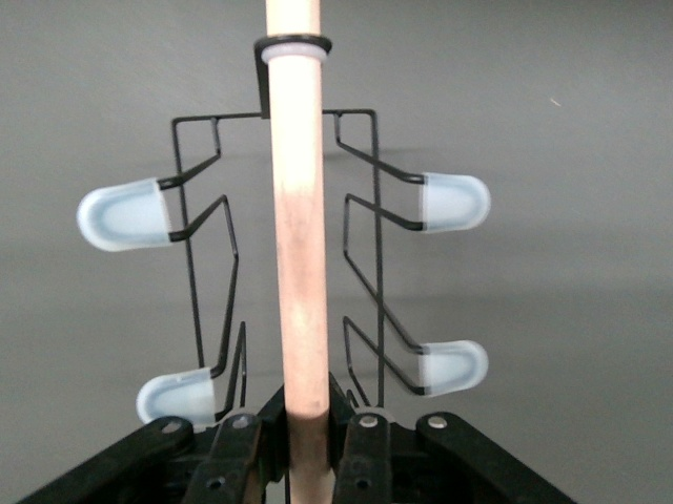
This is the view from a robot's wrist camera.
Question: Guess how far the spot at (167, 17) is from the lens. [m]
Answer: 0.37 meters.

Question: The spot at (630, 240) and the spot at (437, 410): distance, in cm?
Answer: 29 centimeters.

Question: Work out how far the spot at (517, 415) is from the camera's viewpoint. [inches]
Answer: 19 inches.

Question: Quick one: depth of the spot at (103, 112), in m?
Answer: 0.39 meters.

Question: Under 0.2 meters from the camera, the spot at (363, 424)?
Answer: Yes.

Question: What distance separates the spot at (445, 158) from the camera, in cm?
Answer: 41 centimeters.

